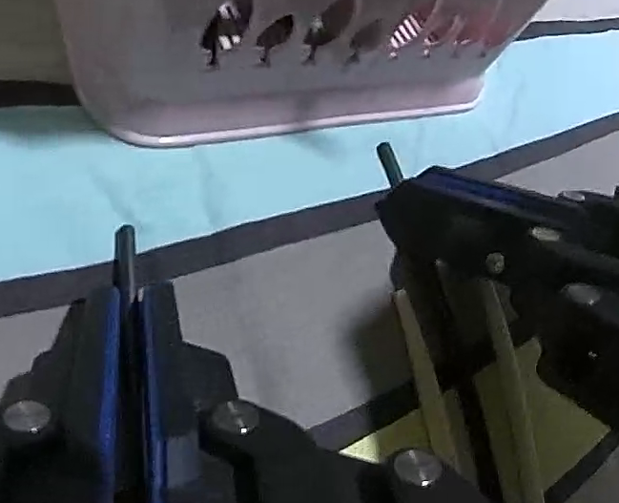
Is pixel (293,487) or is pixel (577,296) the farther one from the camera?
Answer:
Probably pixel (577,296).
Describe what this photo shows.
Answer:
Black robot grippers with blue pads reach over a cloth with light blue, grey, dark and yellow areas, and thin dark and tan sticks are among them. A pale pink basket with leaf-shaped holes stands at the top, with something red and white striped showing through the holes.
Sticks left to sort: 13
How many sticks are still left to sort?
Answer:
13 sticks
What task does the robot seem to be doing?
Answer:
Handling thin sticks, like chopsticks
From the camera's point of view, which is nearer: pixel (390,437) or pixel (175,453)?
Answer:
Pixel (175,453) is closest.
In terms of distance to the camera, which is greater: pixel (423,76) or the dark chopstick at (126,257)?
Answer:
Pixel (423,76) sits farther back.
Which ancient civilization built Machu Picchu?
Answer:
The Inca
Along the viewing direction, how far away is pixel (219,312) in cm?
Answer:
It's roughly 13.1cm from the lens.
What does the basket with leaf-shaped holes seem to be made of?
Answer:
Plastic
